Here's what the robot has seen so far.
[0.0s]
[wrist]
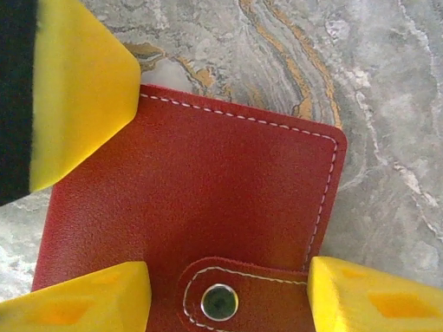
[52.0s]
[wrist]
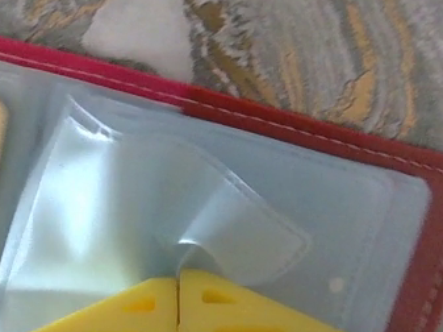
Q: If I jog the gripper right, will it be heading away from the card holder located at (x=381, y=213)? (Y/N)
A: N
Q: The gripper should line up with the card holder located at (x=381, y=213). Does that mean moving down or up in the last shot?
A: up
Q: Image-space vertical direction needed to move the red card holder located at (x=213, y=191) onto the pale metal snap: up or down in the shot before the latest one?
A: down
